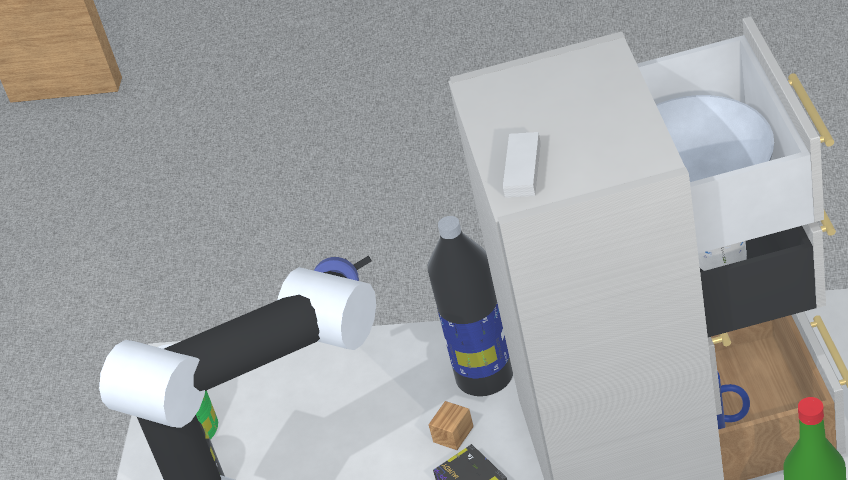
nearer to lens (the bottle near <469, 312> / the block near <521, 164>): block
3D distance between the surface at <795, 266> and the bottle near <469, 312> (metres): 0.5
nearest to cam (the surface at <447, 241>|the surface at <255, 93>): surface at <447, 241>
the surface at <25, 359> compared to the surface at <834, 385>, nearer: surface at <834, 385>
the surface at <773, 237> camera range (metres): 2.5
